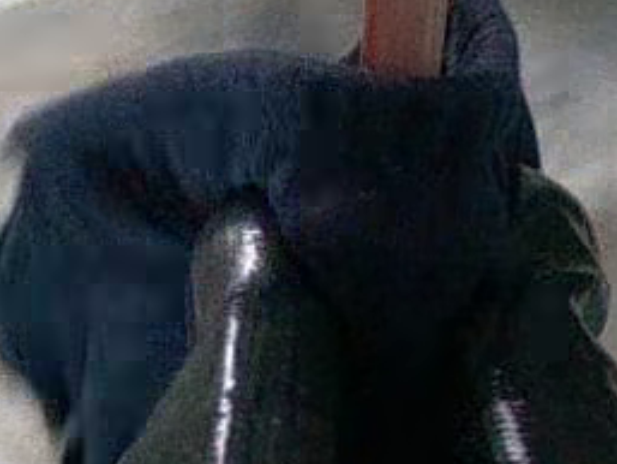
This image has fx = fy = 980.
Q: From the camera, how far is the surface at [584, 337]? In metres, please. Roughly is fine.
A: 0.07 meters
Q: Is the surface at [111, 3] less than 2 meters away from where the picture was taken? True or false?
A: true
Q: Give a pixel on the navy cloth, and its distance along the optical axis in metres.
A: [255, 162], 0.08 meters
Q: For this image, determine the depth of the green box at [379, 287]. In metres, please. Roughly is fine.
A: I don't see any green box in this image.
